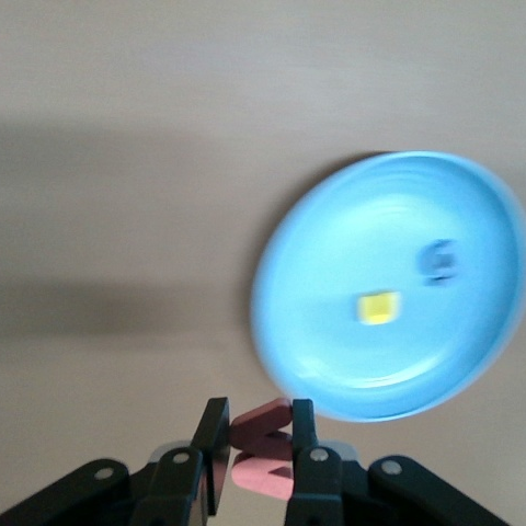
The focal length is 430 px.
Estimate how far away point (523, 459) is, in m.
0.403
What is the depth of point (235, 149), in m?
0.253
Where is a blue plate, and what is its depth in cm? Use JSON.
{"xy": [319, 242], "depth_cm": 27.8}
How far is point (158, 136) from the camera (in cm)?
24.2
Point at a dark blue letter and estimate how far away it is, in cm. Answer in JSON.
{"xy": [438, 260], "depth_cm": 30.3}
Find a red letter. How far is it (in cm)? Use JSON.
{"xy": [270, 431], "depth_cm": 14.8}
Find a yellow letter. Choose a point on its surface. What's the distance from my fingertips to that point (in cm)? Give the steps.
Where the fingertips would meet: at (260, 419), depth ≈ 16.4 cm
Yellow letter: at (379, 308), depth ≈ 30.1 cm
Forward = object depth − fingertip depth = 30.1 − 16.4 = 13.7 cm
Right of the fingertips ≈ 7.5 cm
Down from the fingertips ≈ -2.9 cm
Distance = √(forward² + right² + down²) = √(13.7² + 7.5² + (-2.9)²) = 15.9 cm
